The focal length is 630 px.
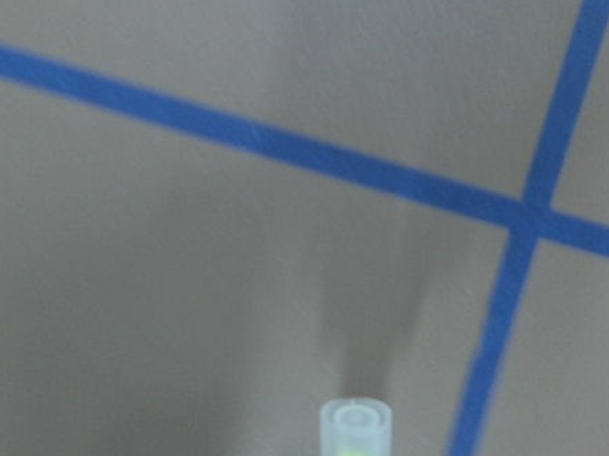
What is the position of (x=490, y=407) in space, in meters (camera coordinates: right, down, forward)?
(0.063, 0.061, 0.217)

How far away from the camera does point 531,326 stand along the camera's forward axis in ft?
0.700

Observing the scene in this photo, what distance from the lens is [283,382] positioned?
0.216 meters

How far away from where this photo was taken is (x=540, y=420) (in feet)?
0.715

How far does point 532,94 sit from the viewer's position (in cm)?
20.2

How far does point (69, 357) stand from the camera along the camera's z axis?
0.214m

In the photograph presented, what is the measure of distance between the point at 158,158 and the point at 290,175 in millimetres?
43

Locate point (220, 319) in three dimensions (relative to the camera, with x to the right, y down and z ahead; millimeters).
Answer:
(-28, 31, 213)

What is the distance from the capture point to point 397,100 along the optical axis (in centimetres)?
20.2

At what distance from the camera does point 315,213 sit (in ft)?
0.683

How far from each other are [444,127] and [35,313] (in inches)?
5.84

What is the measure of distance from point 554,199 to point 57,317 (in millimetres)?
169

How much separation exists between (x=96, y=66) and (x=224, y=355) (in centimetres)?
10.3

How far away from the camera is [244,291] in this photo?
0.211 meters

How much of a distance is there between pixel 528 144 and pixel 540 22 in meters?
0.038

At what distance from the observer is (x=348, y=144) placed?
0.669 feet

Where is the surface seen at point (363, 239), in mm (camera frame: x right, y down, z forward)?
(19, 4, 209)

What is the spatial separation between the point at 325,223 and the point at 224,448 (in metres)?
0.085
